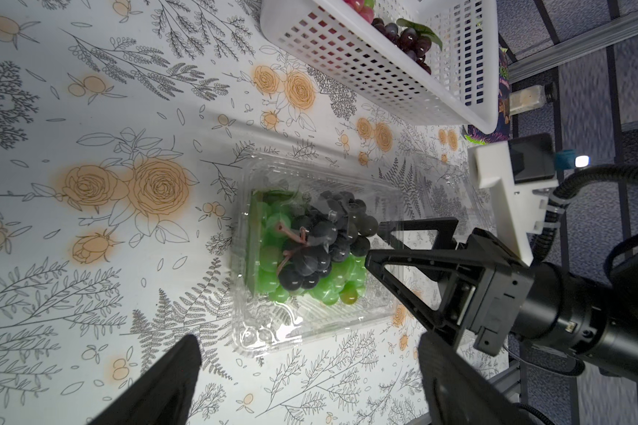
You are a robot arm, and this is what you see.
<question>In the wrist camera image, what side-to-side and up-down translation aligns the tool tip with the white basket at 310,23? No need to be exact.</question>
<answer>right by 0 inches; up by 5 inches</answer>
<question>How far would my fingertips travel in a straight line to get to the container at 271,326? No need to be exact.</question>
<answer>6 inches</answer>
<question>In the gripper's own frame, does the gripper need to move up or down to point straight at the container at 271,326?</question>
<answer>down</answer>
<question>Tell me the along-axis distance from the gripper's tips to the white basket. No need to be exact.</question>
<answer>7 inches</answer>
